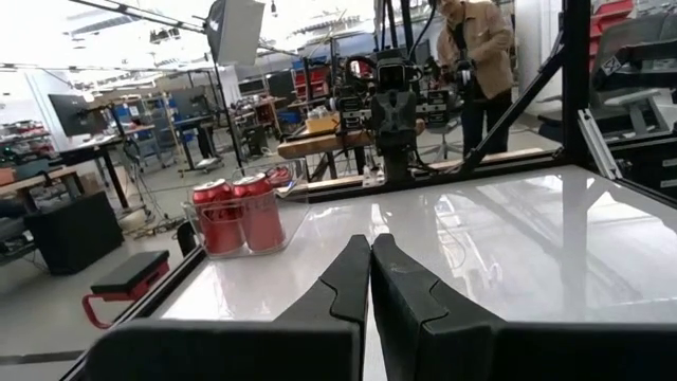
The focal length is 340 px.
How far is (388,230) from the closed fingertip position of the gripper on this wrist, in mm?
492

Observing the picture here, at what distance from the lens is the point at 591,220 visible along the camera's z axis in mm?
492

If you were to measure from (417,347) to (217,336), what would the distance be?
3.9 centimetres

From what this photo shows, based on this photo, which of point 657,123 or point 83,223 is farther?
point 83,223

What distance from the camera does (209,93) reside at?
5079 millimetres

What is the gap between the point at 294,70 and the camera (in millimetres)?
4557

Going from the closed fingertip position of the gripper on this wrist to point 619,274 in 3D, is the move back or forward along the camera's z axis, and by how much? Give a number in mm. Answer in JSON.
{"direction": "forward", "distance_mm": 262}

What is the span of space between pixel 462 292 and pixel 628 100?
2.672 metres

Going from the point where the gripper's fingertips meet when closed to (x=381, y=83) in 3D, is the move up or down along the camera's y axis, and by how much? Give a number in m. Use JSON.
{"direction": "up", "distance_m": 0.210}

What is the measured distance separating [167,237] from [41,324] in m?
1.347

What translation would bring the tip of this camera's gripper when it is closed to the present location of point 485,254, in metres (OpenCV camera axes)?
(0.184, 0.063, 0.352)

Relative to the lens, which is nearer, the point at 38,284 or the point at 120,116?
the point at 38,284

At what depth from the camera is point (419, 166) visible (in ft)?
2.647

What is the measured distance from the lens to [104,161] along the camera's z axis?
14.829 ft

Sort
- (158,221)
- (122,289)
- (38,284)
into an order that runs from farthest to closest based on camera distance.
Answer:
(158,221), (38,284), (122,289)

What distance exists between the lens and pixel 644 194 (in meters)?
0.536

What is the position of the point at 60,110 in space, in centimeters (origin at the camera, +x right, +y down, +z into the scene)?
(-326.7, -97.1, 395.1)

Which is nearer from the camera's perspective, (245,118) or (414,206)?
(414,206)

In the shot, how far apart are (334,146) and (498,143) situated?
1276mm

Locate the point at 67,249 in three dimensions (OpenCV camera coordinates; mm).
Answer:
(-2587, 523, 3202)

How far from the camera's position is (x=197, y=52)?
4.924 metres

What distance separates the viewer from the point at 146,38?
15.652ft

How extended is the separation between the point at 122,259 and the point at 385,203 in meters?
3.466

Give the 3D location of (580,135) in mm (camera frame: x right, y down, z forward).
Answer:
(495, -120, 701)

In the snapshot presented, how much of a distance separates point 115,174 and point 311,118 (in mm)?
3557

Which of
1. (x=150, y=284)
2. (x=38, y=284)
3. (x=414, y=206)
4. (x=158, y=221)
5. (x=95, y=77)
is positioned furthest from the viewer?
(x=95, y=77)

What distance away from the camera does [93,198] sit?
11.381 feet
